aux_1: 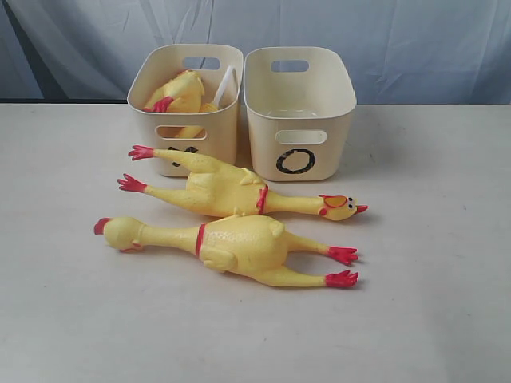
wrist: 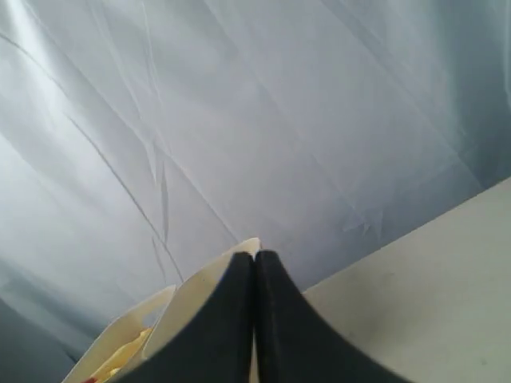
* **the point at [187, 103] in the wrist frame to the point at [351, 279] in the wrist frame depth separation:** 137 mm
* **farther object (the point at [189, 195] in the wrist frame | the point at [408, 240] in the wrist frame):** the point at [189, 195] in the wrist frame
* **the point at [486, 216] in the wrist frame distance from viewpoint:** 588 mm
